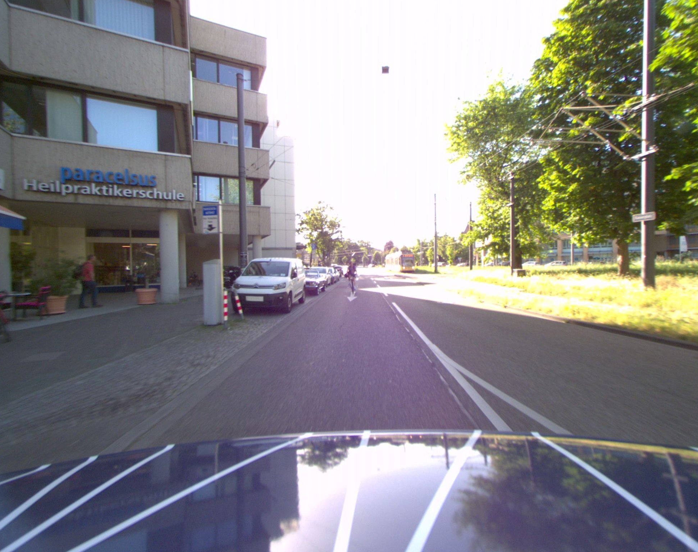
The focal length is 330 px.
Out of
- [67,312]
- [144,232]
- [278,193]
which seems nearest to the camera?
[67,312]

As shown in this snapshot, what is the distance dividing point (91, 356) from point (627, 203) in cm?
2070

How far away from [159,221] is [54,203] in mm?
4052

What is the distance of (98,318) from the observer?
10.3 m

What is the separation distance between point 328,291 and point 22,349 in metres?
14.8

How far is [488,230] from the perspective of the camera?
1031 inches

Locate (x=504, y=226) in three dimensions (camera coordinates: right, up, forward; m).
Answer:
(12.70, 3.98, 25.59)

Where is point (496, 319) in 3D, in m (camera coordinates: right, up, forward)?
(4.27, -1.25, 9.20)

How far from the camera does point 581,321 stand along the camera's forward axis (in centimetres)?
817

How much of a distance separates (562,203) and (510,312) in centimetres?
1002

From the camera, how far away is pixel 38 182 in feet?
35.2

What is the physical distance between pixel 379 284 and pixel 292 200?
1847 centimetres

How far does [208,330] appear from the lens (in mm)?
8391

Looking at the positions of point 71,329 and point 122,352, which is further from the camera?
point 71,329

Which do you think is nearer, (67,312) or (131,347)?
(131,347)

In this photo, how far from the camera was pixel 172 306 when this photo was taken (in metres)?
12.6

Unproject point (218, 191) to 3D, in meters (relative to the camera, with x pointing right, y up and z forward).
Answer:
(-8.62, 5.65, 22.33)

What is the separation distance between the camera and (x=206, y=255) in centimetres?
3552

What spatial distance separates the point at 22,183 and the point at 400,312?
1236 cm

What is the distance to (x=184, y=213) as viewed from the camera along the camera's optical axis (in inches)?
514

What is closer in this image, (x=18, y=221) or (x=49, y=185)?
(x=18, y=221)

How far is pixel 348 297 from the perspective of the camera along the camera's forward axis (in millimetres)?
16815

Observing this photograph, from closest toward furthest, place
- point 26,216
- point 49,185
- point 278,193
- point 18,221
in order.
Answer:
point 18,221
point 49,185
point 26,216
point 278,193
